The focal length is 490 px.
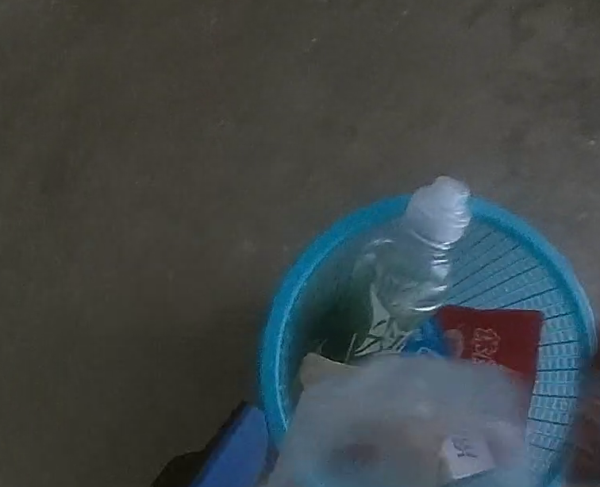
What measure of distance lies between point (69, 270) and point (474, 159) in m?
0.502

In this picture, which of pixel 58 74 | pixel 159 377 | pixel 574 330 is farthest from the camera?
pixel 58 74

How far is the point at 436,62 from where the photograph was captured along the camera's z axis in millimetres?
610

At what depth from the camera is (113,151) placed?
1.799 ft

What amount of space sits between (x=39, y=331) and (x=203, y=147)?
0.923 feet

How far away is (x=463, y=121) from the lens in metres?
0.589

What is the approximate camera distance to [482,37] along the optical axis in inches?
24.75

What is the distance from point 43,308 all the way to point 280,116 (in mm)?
355

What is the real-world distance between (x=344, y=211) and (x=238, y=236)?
12.2cm

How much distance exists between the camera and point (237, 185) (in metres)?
0.547

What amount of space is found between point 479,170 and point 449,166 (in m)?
0.041

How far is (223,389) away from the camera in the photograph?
49.3 centimetres

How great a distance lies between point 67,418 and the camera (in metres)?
0.475

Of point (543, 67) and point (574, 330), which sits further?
point (543, 67)

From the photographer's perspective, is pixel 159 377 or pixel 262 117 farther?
pixel 262 117

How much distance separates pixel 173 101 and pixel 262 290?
0.255 m

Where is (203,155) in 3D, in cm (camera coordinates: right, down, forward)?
(-11.4, -10.1, 55.4)

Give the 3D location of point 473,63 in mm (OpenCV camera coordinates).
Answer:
(227, -256, 615)

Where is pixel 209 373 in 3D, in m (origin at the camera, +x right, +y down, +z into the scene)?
(-0.100, 0.132, 0.496)

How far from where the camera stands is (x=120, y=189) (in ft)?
1.765

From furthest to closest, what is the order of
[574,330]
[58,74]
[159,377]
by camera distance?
[58,74]
[159,377]
[574,330]

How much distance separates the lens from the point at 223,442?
102 mm

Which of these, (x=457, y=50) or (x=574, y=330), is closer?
(x=574, y=330)
